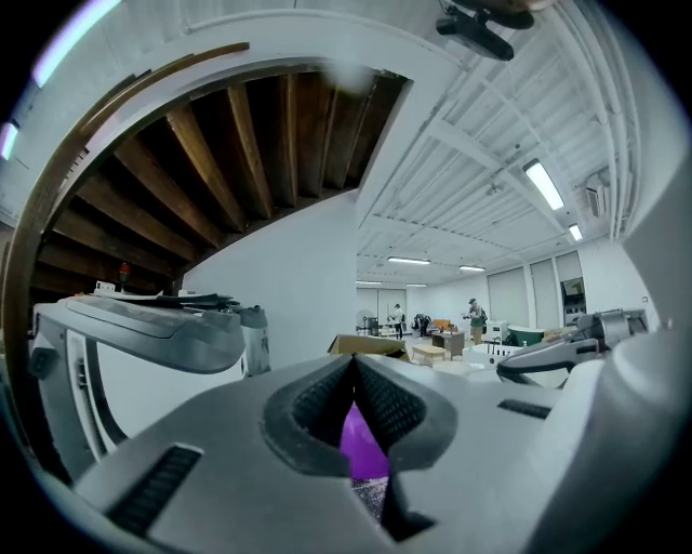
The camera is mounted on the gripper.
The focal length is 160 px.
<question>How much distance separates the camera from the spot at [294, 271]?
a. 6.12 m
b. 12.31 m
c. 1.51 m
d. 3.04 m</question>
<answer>c. 1.51 m</answer>
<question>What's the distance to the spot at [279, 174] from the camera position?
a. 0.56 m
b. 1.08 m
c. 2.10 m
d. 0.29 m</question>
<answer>b. 1.08 m</answer>
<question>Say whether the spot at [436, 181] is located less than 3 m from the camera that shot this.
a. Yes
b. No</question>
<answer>a. Yes</answer>
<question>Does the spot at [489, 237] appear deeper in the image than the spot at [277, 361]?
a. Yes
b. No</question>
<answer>a. Yes</answer>
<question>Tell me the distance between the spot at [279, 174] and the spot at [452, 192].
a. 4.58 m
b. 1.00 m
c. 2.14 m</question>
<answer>c. 2.14 m</answer>
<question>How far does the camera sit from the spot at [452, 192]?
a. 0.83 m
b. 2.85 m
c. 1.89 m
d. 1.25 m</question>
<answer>c. 1.89 m</answer>
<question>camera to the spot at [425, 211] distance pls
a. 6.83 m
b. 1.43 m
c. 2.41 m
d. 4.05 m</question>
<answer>c. 2.41 m</answer>
